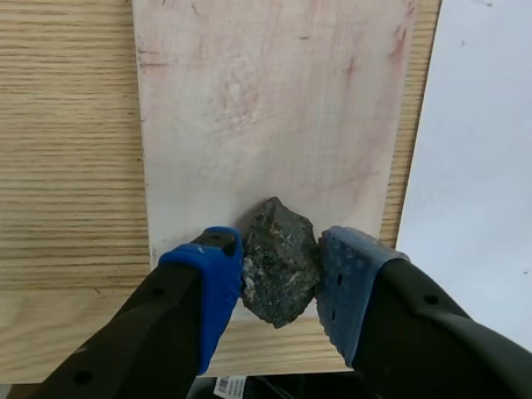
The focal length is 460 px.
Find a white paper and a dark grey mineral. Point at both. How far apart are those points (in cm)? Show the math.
White paper: pixel (498, 226), depth ~ 13.7 cm
Dark grey mineral: pixel (282, 255), depth ~ 12.6 cm
Difference across the image ~ 6.7 cm
Depth difference = 13.7 - 12.6 = 1.1 cm
Straight-line distance = sqrt(difference across the image**2 + depth difference**2) = sqrt(6.7**2 + 1.1**2) = 6.8 cm
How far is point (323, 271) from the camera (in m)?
0.13
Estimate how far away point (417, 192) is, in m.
0.13
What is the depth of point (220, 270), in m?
0.12
